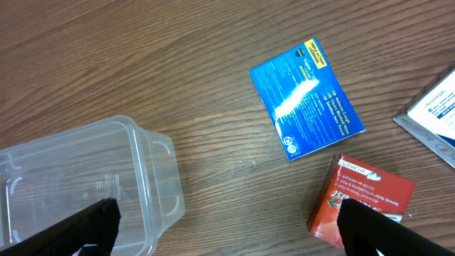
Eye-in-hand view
To push the blue packet at column 315, row 118 off the nearer of the photo's left and right edges, which side of it do I poke, left or right?
left
If only the left half of the picture were kept, would the blue packet at column 315, row 118 be cropped out?
yes
